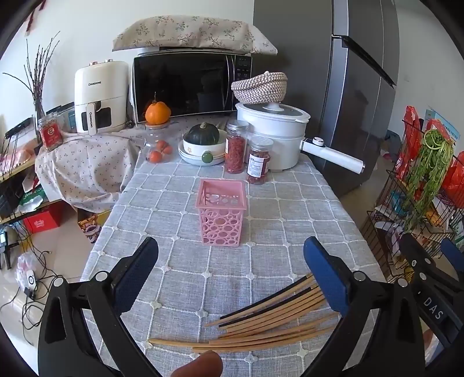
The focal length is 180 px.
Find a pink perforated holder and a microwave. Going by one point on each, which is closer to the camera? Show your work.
Pink perforated holder: pixel (224, 208), depth ≈ 26.1 cm
Microwave: pixel (192, 81), depth ≈ 54.9 cm
Depths: 26.1 < 54.9
Answer: pink perforated holder
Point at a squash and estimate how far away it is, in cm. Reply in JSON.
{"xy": [203, 134], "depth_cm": 52.2}
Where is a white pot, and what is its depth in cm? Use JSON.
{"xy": [282, 123], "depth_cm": 43.9}
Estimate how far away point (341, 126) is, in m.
0.56
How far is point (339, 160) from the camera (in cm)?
45.2
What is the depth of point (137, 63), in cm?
41.5
